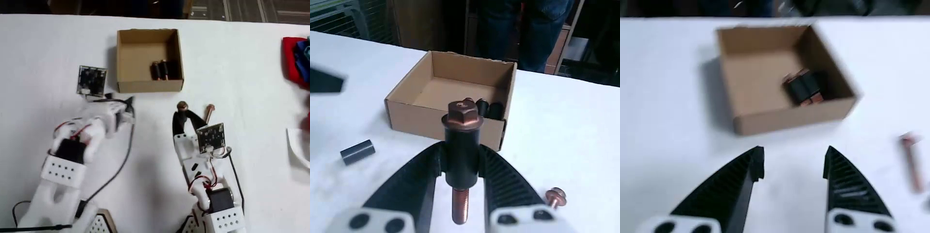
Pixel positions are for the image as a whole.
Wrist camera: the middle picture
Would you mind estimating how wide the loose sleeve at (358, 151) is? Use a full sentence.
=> The width of the loose sleeve at (358, 151) is 1.8 centimeters.
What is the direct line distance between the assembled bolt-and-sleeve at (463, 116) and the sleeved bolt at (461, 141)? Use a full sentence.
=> The straight-line distance between the assembled bolt-and-sleeve at (463, 116) and the sleeved bolt at (461, 141) is 1.3 centimeters.
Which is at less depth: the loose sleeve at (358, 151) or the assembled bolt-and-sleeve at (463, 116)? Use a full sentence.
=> Between the loose sleeve at (358, 151) and the assembled bolt-and-sleeve at (463, 116), the lens is nearest to the assembled bolt-and-sleeve.
